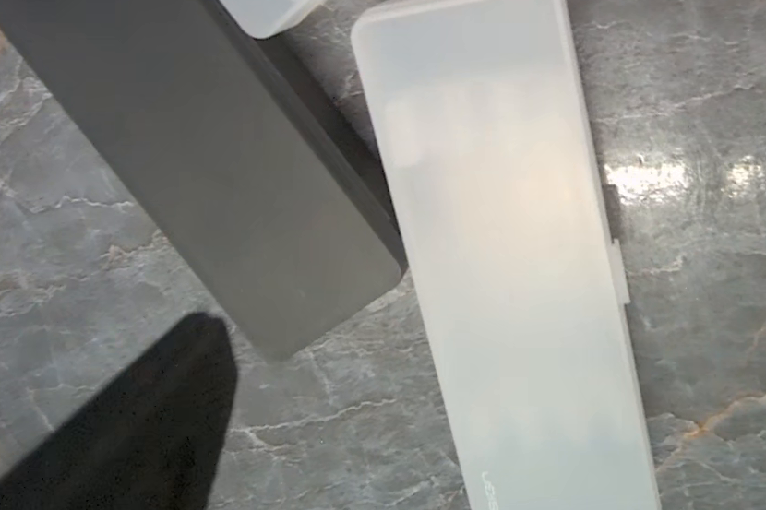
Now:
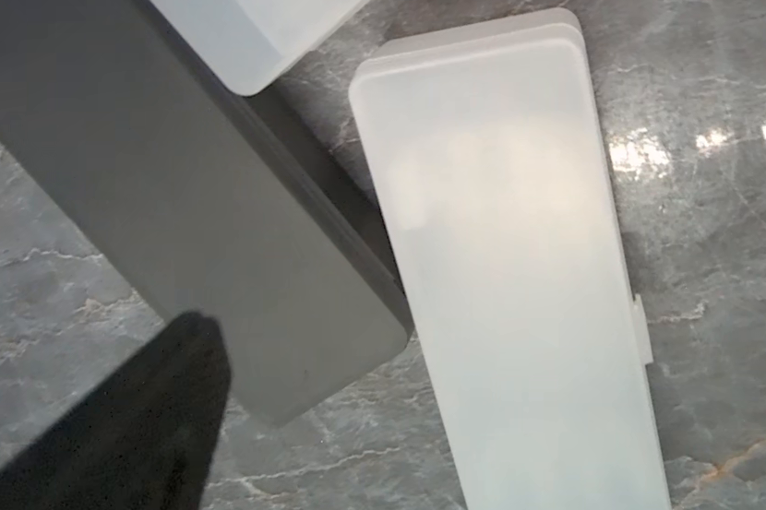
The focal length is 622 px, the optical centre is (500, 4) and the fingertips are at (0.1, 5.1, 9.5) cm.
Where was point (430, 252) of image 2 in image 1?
[425, 199]
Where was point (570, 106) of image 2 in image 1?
[552, 55]
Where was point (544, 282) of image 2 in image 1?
[531, 233]
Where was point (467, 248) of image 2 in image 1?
[458, 197]
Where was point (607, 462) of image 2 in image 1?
[592, 417]
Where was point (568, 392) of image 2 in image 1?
[554, 345]
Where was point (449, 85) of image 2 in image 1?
[442, 31]
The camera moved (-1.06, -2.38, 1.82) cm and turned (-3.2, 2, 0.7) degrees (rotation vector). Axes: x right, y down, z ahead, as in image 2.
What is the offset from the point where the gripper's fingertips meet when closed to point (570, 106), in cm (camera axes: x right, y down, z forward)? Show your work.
In image 1: (552, 55)
Lens distortion: small
Corrected for the turn = (552, 55) rotated by (3.2, -2, -0.7) degrees = (530, 20)
Disparity in y = 20 − 106 = -86 px
Pixels from centre = 20 − 4 = 16 px
Depth = (focal length × move down − pixels from centre × move ahead) / disparity = (622 × (-2.38) − 16 × 1.82) / (-86) = (-1480.36 − 29.12) / (-86) = -1509.48 / (-86) = 17.6 cm
Right of the camera ≈ 2.0 cm
Down from the camera ≈ 2.7 cm
Offset = (right, down, depth) − fingertips = (2.0, 2.7, 17.6) − (0.1, 5.1, 9.5) = (1.9, -2.4, 8.1) cm
Would closing now pinch that exact spot? no
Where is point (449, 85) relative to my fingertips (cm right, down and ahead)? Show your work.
In image 1: (442, 31)
Lens distortion: small
Corrected for the turn = (442, 31) rotated by (3.2, -2, -0.7) degrees = (420, -3)
Disparity in y = -3 − 85 = -88 px
Pixels from centre = -3 − 4 = -7 px
Depth = (focal length × move down − pixels from centre × move ahead) / disparity = (622 × (-2.38) − (-7) × 1.82) / (-88) = (-1480.36 − (-12.74)) / (-88) = -1467.62 / (-88) = 16.7 cm
Right of the camera ≈ -1.4 cm
Down from the camera ≈ 2.0 cm
Offset = (right, down, depth) − fingertips = (-1.4, 2.0, 16.7) − (0.1, 5.1, 9.5) = (-1.5, -3.1, 7.2) cm
Would closing now pinch that exact spot? no
